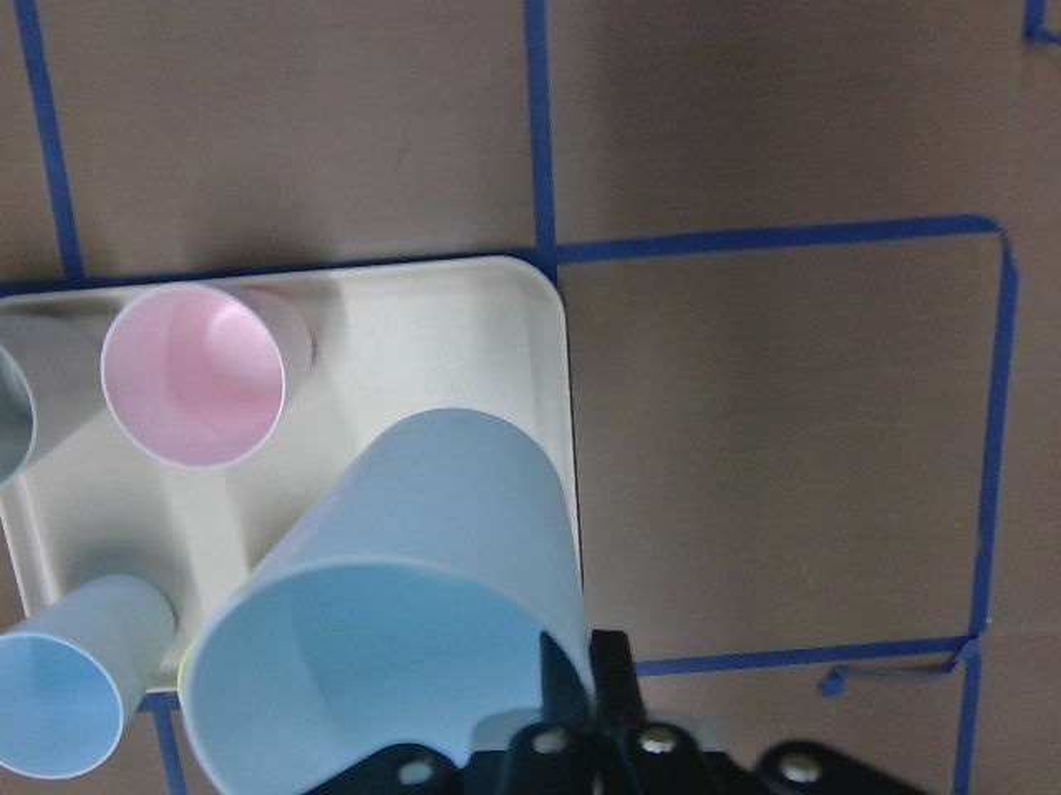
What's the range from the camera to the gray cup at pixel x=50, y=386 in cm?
About 33.9 cm from the camera.

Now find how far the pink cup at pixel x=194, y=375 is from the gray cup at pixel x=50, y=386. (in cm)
Estimated: 6.1 cm.

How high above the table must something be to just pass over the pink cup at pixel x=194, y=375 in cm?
Its top is 8.0 cm up.

